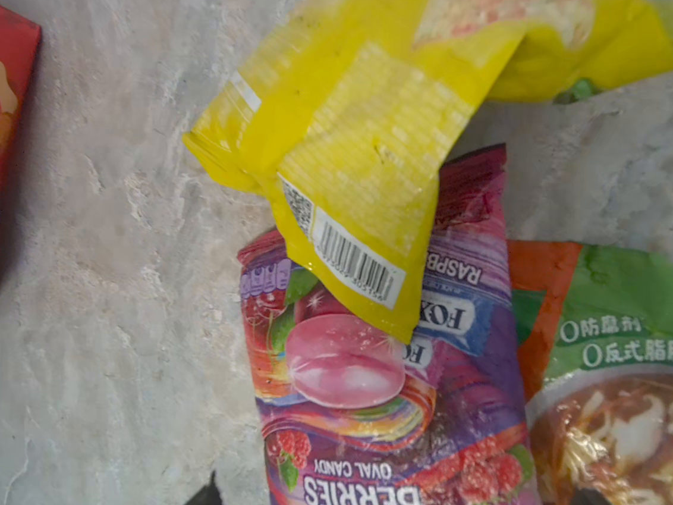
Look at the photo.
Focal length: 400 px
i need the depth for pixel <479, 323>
Somewhere near 11.7 centimetres.
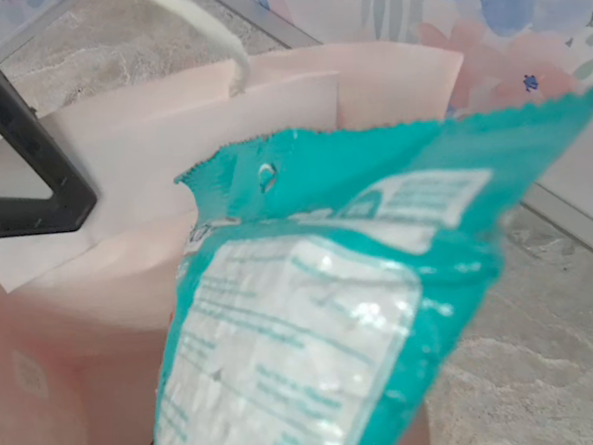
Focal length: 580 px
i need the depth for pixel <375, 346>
Somewhere near 7.0 centimetres.
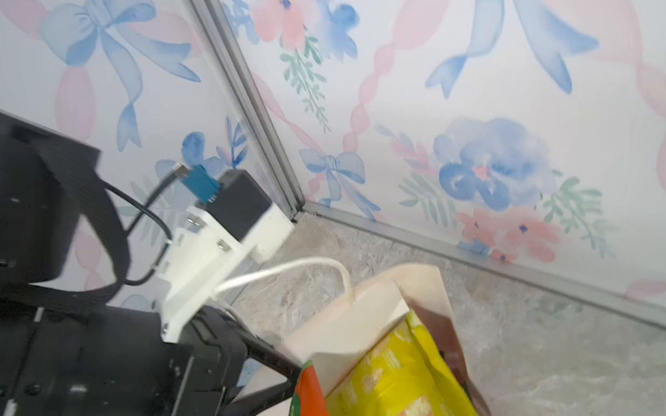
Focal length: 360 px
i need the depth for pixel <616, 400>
Somewhere near 36.5 centimetres.
